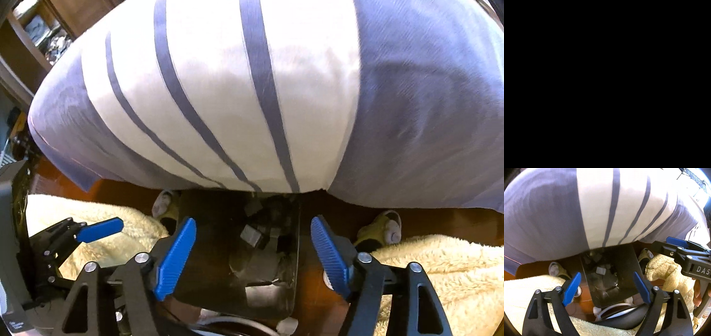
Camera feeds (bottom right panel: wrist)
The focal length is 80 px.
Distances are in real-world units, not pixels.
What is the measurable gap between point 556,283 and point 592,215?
0.24m

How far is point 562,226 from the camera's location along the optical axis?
0.367 feet

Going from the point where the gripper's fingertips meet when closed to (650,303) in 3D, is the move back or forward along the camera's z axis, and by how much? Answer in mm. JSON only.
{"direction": "back", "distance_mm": 69}

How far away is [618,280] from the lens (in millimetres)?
433

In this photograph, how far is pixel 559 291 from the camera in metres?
0.07

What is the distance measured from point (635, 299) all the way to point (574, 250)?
1.462ft

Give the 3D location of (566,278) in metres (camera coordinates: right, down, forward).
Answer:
(-0.199, 0.133, 0.336)

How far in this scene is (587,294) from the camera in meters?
0.40

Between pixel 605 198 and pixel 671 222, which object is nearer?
pixel 605 198

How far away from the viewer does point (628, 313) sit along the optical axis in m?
0.22

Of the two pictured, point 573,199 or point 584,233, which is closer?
point 573,199

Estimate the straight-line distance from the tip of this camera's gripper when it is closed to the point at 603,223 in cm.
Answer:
8.5

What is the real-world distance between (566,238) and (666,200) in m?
0.22

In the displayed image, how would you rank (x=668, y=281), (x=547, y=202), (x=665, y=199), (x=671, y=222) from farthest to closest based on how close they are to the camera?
(x=668, y=281) > (x=671, y=222) > (x=665, y=199) > (x=547, y=202)

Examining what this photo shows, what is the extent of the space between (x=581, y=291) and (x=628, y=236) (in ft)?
1.21

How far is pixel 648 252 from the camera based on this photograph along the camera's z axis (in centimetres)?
49.0

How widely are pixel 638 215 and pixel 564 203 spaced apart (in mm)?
128

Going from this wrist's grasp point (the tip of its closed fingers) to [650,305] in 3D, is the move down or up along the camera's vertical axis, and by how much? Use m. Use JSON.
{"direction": "down", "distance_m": 0.022}

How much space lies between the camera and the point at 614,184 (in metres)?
0.07

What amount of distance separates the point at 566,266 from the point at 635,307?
16.23 inches

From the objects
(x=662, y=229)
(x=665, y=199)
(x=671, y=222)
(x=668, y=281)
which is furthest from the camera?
(x=668, y=281)

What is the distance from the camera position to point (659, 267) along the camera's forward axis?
0.32 m

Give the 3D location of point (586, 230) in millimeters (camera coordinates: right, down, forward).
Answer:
(-41, -39, 144)

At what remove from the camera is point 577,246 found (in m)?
0.20

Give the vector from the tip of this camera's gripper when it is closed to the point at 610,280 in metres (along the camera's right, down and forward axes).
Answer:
(0.015, 0.126, 0.299)

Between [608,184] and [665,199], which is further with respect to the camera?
[665,199]

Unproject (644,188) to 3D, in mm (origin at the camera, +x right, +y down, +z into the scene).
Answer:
(54, -92, 81)
